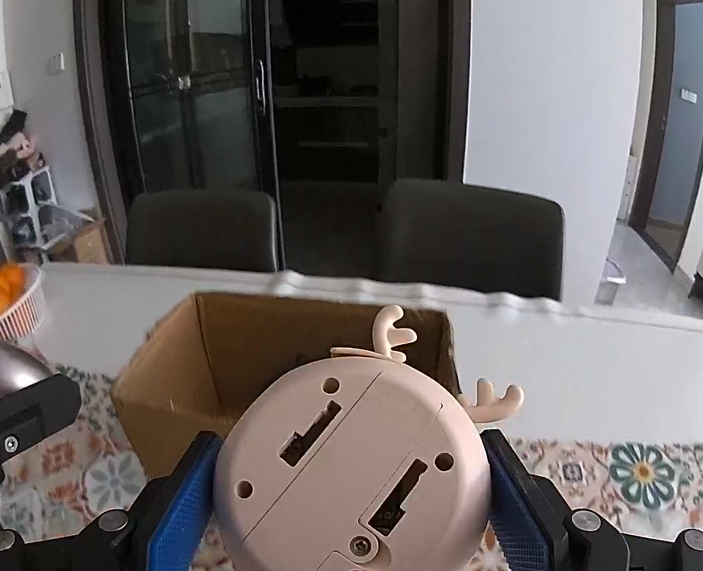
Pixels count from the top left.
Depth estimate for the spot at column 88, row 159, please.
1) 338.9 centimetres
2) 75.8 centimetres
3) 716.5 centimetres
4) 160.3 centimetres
4)
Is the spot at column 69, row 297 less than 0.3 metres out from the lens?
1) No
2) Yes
1)
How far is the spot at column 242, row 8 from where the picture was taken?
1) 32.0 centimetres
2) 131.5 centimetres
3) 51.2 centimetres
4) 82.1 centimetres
2)
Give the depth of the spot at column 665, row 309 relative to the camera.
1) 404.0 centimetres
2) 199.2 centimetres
2)
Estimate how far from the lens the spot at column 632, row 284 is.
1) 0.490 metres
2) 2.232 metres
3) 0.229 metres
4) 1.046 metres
2)
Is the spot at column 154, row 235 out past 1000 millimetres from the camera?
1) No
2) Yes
1)
